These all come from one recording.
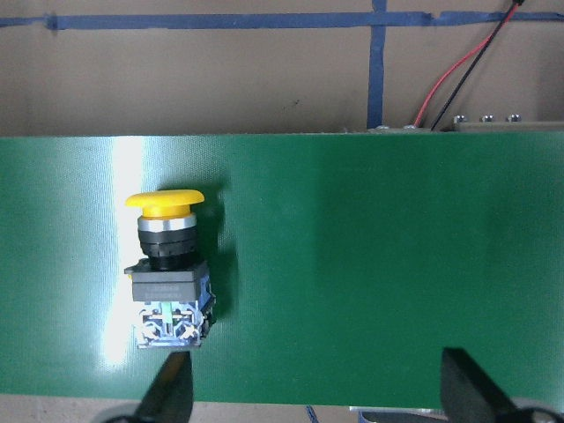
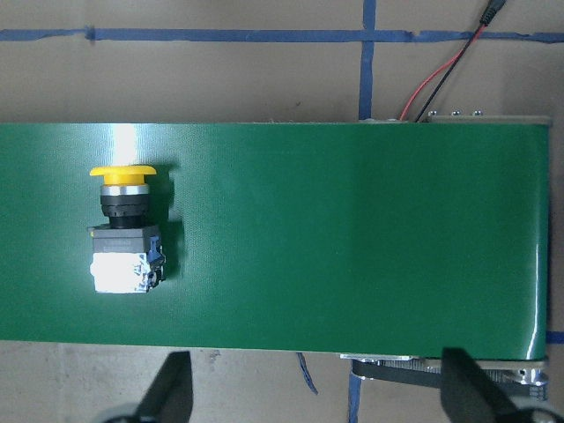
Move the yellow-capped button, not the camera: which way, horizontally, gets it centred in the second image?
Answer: right
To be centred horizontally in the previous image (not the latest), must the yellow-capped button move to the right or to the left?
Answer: right
